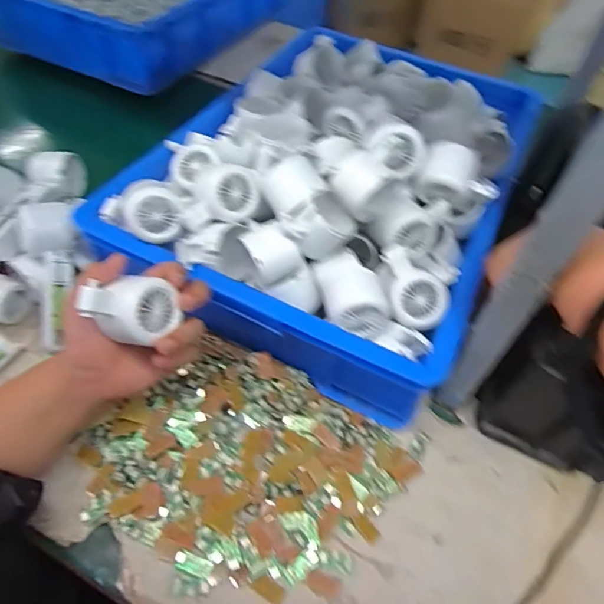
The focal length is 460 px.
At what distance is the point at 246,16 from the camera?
103.6 centimetres

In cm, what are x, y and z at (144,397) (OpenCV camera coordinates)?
(-16.5, 10.0, 48.6)

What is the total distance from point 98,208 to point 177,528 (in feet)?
1.077

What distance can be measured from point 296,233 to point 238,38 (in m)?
0.845

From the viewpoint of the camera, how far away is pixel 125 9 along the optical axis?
93.0 cm

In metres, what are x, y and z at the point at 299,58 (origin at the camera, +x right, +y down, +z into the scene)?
(-0.003, -0.358, 0.685)

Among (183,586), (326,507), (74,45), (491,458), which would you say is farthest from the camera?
(74,45)

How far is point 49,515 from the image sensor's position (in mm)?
426

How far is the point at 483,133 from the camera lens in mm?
595

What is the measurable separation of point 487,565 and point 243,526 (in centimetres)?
22.5

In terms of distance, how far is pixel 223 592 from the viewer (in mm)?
395

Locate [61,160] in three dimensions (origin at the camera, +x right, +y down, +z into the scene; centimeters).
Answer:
(-31.2, -18.4, 60.4)

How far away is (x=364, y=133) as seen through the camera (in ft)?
1.782

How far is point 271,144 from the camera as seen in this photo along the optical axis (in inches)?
20.60

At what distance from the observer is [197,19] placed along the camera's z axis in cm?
87.2

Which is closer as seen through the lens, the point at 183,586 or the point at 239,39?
the point at 183,586

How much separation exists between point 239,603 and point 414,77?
26.72 inches

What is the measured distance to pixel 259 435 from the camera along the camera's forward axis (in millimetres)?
486

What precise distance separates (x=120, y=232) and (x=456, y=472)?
43.3cm

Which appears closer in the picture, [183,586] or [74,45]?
[183,586]

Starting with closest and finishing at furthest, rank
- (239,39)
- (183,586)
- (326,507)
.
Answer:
(183,586) → (326,507) → (239,39)

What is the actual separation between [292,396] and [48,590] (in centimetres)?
27.4

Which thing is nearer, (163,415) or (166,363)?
(166,363)
